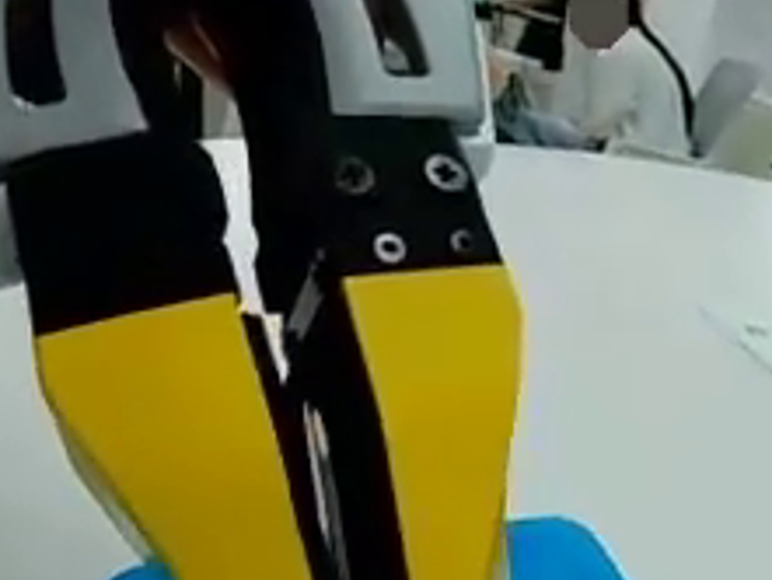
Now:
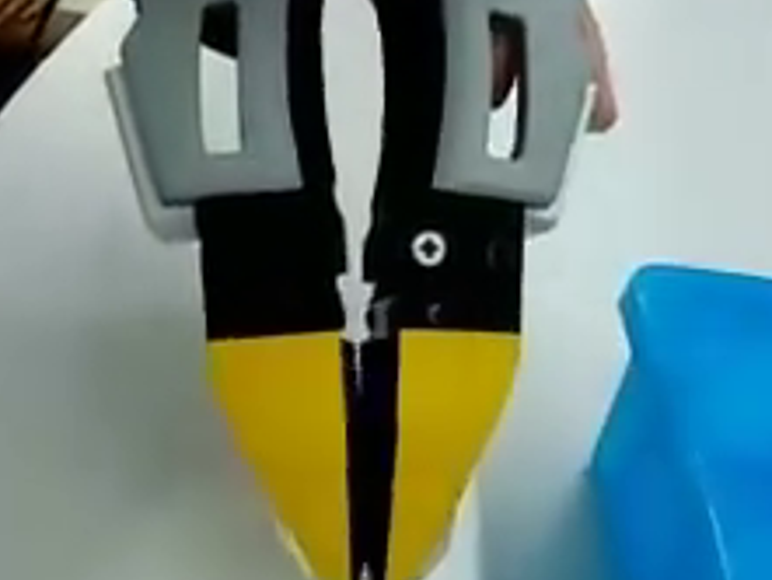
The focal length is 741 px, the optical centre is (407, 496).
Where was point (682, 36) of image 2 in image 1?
hidden
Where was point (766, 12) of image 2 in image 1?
hidden
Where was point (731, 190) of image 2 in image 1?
hidden
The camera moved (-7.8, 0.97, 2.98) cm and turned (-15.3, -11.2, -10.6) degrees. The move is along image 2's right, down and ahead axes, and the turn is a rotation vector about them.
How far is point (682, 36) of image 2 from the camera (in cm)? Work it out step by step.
In image 1: hidden, so can't triangulate
Depth ≈ 37.8 cm
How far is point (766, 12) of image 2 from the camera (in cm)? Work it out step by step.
In image 1: hidden, so can't triangulate
Depth ≈ 46.3 cm
